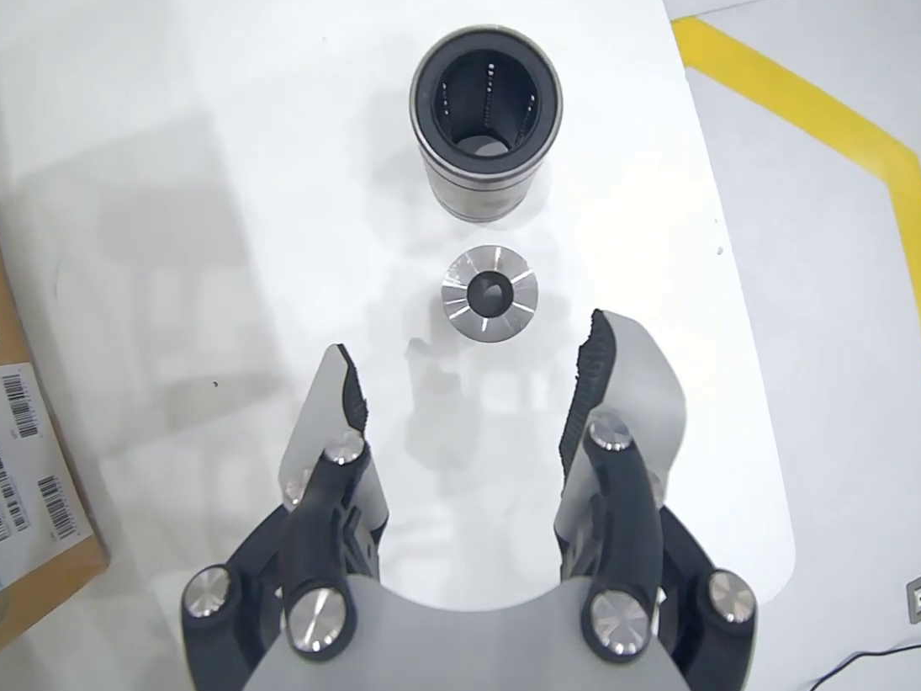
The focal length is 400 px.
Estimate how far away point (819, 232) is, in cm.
76.6
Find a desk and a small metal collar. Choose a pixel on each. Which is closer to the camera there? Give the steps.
Desk: at (214, 170), depth ≈ 19.7 cm
Small metal collar: at (489, 295), depth ≈ 15.4 cm
Comparison: 15.4 < 19.7
Closer to the camera: small metal collar
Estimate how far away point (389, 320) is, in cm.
20.5
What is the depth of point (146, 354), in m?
0.204
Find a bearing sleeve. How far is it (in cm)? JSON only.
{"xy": [485, 137], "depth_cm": 19.7}
